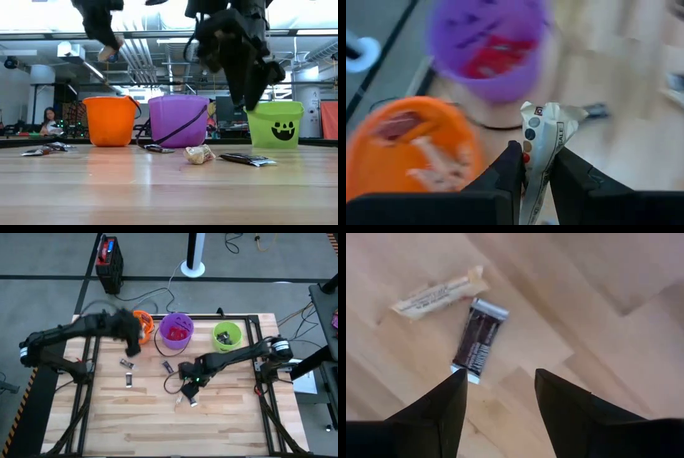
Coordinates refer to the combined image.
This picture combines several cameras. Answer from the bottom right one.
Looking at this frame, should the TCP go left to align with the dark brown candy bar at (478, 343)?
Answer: yep
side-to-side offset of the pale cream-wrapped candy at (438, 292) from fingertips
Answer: 5.0 cm to the left to line up with the pale cream-wrapped candy at (438, 292).
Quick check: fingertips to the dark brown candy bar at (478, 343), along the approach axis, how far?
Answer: Still 7.3 cm.
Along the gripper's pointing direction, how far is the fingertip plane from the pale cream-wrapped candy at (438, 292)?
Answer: About 7.1 cm.
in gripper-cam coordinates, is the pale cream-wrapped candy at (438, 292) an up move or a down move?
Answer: Nudge it up.
